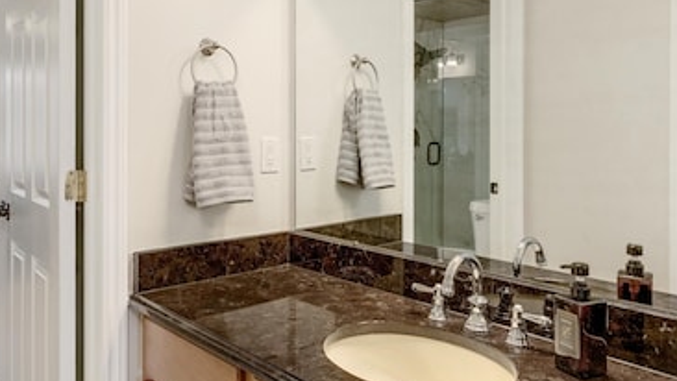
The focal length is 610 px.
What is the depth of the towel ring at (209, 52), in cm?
182.7
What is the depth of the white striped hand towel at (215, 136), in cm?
177.1
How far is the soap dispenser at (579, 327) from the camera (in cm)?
111.1
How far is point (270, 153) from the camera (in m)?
1.991
